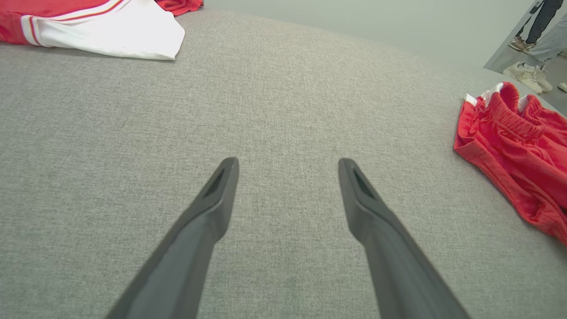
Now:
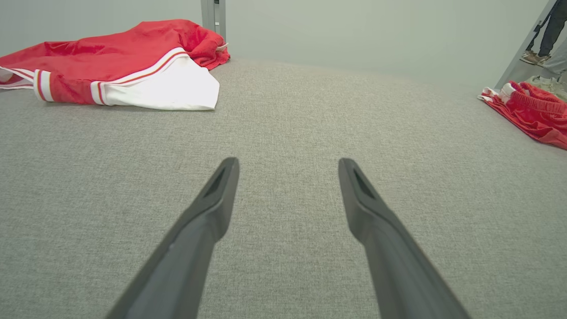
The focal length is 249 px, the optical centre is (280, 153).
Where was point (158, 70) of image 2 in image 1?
[111, 9]
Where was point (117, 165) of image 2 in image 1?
[46, 118]
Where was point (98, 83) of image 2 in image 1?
[30, 17]
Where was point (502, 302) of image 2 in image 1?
[472, 290]
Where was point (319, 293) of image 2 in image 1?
[278, 276]
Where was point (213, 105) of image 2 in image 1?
[173, 55]
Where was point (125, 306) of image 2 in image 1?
on the gripper
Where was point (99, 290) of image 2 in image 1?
[14, 267]
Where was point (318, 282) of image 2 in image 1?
[277, 264]
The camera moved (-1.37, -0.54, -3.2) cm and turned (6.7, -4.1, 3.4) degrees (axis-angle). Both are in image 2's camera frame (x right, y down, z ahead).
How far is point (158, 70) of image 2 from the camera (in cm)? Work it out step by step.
Match in image 1: (111, 9)
Lens distortion: too large to triangulate
Estimated depth ≈ 33.1 cm
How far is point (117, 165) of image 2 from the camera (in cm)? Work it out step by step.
Match in image 1: (46, 118)
Lens distortion: too large to triangulate
Estimated depth ≈ 22.6 cm
